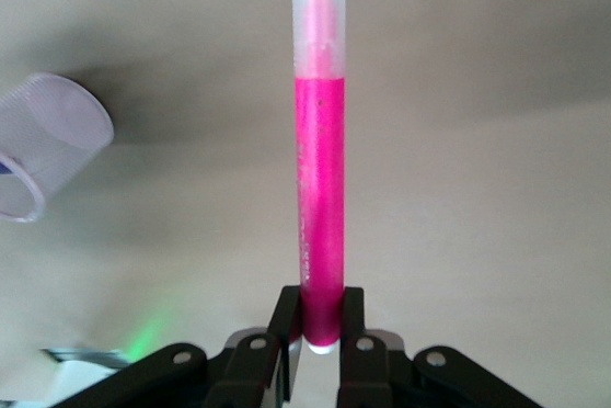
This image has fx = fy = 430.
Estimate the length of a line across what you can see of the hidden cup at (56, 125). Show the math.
Actual size ≈ 10.1 cm
Edge pixels: (56, 75), (56, 192)
Size in the image = 192 − 75 = 117 px
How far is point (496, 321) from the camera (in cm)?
48.3
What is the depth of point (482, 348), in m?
0.524
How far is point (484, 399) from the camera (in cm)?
9.4
